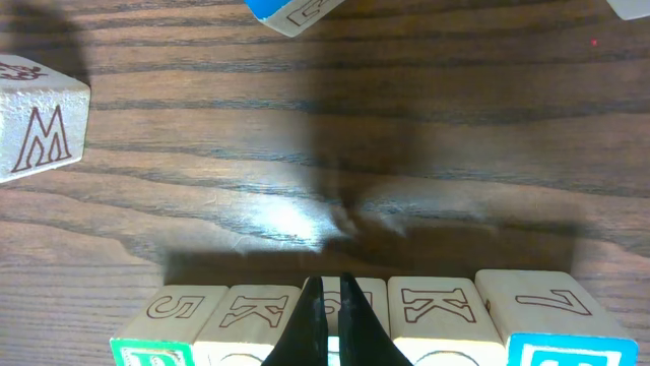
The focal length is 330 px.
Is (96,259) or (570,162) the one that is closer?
(570,162)

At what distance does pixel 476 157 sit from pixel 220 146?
8.4 centimetres

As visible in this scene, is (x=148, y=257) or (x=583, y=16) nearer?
(x=583, y=16)

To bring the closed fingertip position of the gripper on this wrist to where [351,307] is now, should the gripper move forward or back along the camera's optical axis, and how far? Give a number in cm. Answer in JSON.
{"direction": "back", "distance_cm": 2.1}

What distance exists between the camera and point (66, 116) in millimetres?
110

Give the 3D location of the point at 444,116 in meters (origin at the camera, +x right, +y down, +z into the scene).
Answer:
(0.037, -0.020, 0.101)

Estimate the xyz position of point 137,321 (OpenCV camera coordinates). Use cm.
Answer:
(-6.4, 4.9, 11.4)

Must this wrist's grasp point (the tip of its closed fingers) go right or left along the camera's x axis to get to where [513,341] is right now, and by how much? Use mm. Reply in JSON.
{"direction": "right", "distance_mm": 51}

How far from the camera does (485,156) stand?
0.335 feet

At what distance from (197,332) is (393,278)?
0.225 ft

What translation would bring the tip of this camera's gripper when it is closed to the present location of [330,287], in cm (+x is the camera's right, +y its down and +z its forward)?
(0.3, 0.2, 2.1)

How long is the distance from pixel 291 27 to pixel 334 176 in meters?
0.047

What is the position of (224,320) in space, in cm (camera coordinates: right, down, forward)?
(-3.2, 4.6, 10.9)

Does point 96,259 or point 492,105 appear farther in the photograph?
point 96,259

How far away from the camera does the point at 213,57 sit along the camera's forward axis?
106mm

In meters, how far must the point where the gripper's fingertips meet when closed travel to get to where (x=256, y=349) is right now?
0.025

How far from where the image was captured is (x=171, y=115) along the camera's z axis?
0.373 ft

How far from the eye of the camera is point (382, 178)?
109 mm

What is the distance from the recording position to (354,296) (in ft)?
0.258

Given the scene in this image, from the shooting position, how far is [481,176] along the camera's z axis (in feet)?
0.341

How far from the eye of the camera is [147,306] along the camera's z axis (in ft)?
0.401

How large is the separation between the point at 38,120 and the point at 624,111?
0.173 metres

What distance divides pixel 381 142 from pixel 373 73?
0.021 metres

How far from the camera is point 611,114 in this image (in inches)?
3.68

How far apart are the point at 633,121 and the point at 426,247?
0.069 metres
